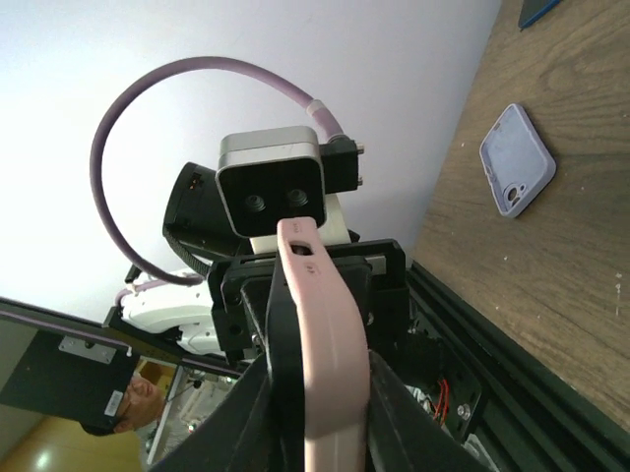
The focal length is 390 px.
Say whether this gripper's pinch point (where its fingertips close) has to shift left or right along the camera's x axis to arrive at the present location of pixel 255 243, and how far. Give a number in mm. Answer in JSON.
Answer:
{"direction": "left", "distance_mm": 31}

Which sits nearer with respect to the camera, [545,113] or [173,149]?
[545,113]

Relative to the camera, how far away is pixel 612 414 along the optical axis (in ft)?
0.831

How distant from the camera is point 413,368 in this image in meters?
0.442

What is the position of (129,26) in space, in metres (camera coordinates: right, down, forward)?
(-0.314, -0.360, 0.651)

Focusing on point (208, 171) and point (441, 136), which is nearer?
point (208, 171)

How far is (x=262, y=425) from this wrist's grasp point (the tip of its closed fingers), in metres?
0.029

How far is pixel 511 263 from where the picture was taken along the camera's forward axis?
40.5 centimetres

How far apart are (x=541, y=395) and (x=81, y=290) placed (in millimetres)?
786

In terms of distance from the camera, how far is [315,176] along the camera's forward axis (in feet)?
0.505

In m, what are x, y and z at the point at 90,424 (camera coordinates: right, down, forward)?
(-0.483, 0.408, 0.822)

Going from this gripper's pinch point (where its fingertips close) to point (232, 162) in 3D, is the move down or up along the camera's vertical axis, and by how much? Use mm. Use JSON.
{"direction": "up", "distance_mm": 62}

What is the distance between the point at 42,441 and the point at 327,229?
3.363m

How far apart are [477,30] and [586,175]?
1.561 feet

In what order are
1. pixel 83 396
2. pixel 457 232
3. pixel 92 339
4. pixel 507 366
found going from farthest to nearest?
pixel 83 396 > pixel 92 339 > pixel 457 232 > pixel 507 366

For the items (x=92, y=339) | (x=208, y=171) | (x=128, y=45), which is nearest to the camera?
(x=208, y=171)

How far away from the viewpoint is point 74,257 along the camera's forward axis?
2.427 ft

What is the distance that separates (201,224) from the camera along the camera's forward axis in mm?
265

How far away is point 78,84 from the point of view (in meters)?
0.666

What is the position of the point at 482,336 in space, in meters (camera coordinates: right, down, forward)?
(0.186, 0.110, 0.417)

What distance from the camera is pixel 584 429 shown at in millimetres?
273

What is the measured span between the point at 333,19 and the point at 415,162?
11.68 inches

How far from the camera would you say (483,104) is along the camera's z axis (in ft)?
1.895

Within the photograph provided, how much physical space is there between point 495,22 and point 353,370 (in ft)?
2.395

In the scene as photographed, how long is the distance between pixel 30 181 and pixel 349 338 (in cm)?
83.0

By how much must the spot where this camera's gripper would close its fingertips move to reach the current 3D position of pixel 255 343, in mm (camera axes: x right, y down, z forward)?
(-30, 19, 97)

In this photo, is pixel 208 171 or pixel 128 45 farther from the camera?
pixel 128 45
